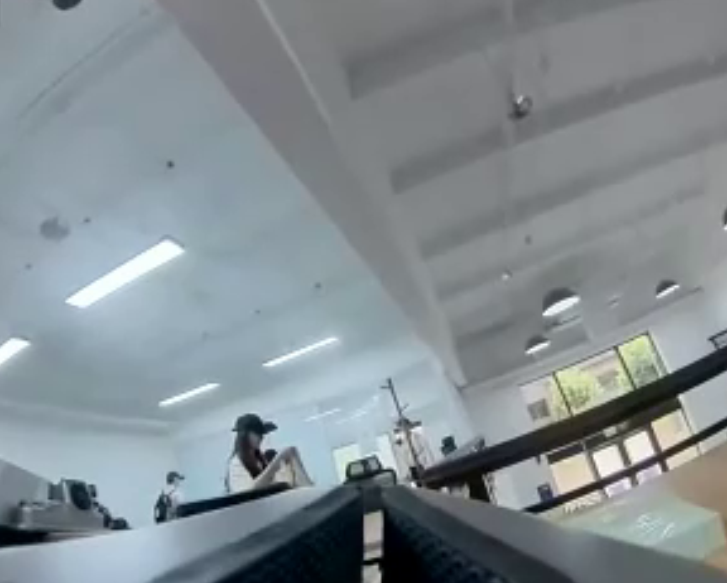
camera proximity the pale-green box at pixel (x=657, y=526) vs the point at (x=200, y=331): pale-green box at pixel (x=657, y=526)
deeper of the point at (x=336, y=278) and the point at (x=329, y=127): point at (x=336, y=278)
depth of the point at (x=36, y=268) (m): 3.51
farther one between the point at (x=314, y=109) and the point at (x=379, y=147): point at (x=379, y=147)
